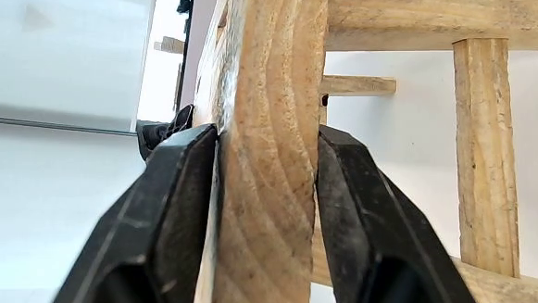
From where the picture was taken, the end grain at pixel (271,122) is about 0.081 m away.
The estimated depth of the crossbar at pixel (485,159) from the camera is 0.110 m.
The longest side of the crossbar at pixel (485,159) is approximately 0.090 m.
